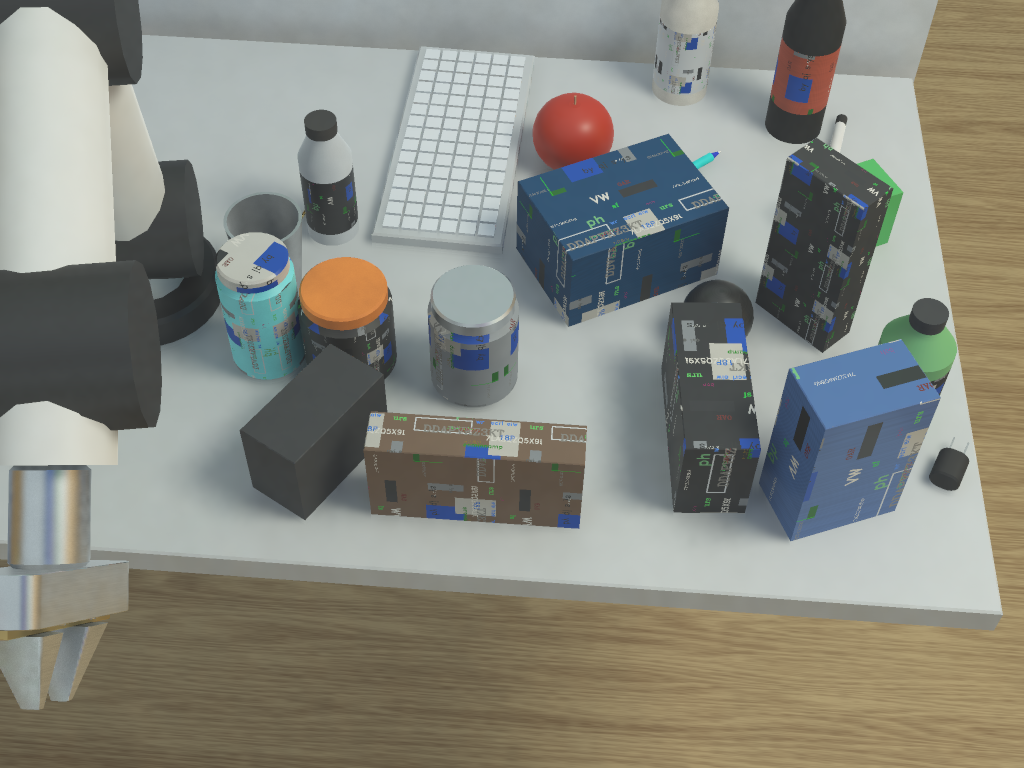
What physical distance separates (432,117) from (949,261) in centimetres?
144.7

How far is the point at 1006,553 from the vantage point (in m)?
2.184

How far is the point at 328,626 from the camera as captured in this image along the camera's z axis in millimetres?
2088

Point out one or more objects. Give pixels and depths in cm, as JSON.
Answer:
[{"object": "box", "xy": [846, 438], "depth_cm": 105.1}]

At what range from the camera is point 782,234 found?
4.058ft

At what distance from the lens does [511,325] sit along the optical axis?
117.6 centimetres

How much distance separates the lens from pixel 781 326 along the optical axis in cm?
130.4

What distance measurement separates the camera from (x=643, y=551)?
1.145m

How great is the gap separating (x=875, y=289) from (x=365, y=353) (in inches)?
19.79

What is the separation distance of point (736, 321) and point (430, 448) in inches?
11.52

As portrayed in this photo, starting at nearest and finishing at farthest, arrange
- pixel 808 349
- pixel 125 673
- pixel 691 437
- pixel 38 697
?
1. pixel 38 697
2. pixel 691 437
3. pixel 808 349
4. pixel 125 673

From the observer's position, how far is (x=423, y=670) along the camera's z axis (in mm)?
2044

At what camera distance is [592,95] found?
1.514 meters

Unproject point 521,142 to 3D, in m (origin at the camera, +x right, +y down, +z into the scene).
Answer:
(0.010, -0.257, 1.464)

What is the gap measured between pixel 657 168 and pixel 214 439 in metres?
0.483

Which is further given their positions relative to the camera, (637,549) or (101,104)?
(637,549)

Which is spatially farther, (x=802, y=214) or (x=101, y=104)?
(x=802, y=214)

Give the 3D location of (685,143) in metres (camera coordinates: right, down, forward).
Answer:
(0.185, -0.256, 1.466)
